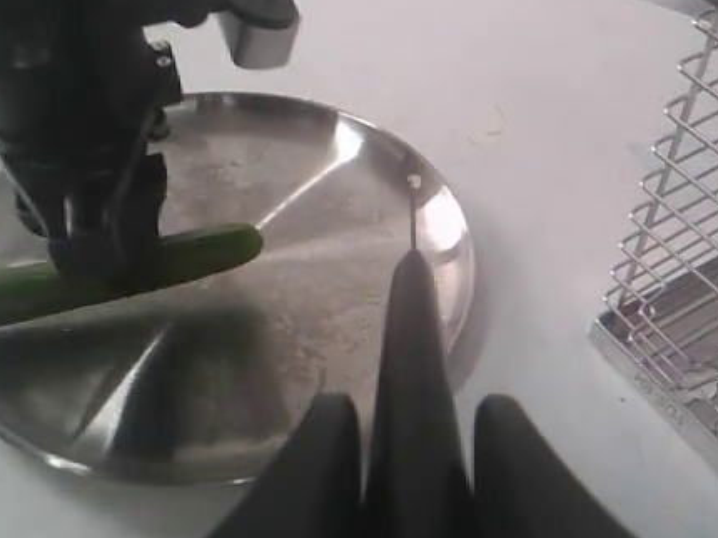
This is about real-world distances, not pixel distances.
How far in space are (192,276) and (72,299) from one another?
0.057 metres

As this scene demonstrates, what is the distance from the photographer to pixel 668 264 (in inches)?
18.41

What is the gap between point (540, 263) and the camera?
0.475 meters

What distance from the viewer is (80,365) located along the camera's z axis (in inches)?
15.94

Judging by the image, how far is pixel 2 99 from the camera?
0.312 metres

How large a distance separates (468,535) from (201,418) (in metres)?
0.301

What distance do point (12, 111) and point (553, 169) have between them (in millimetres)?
340

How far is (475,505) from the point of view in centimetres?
10.4

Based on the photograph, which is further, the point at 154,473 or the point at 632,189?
the point at 632,189

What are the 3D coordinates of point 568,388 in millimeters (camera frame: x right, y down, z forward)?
(106, 60, 413)

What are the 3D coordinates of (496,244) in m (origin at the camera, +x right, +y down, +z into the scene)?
(0.082, -0.014, 0.484)

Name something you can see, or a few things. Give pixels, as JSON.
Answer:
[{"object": "knife", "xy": [411, 328]}]

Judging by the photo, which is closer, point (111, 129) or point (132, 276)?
point (111, 129)

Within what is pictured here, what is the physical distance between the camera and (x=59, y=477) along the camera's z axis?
36.9cm

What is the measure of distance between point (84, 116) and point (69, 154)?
18 millimetres

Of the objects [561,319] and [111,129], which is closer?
[111,129]

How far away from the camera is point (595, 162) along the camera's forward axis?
1.785 ft

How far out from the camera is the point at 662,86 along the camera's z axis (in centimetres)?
61.5
